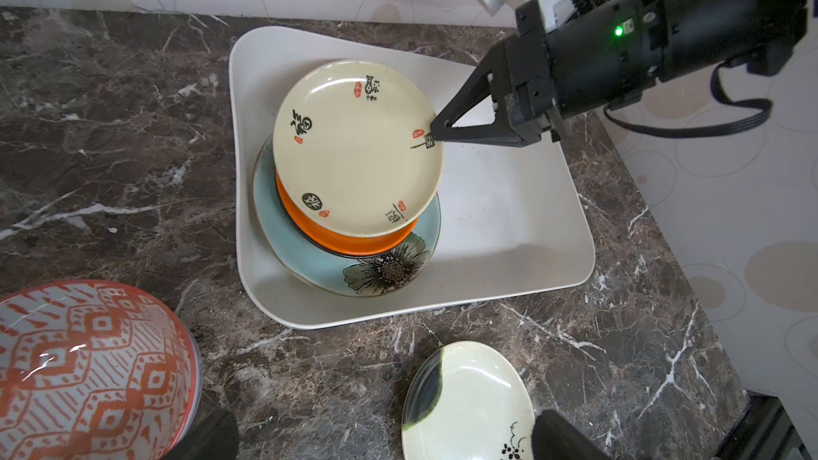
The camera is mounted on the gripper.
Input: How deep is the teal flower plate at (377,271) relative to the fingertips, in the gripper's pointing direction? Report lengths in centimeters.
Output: 20.5
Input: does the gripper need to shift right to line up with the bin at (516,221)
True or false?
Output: true
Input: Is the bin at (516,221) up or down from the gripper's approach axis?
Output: down
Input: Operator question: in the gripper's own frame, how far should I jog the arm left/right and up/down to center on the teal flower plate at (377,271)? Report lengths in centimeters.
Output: left 0.3, then down 6.2
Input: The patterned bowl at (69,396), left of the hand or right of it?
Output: left
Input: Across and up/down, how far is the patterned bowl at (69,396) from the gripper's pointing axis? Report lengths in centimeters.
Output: left 19.4, then down 6.9
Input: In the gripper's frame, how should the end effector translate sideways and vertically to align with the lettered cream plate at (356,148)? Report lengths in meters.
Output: left 0.023, then up 0.046
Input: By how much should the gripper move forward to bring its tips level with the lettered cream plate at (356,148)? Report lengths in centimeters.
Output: 23.3
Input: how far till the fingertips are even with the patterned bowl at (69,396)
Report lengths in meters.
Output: 0.072
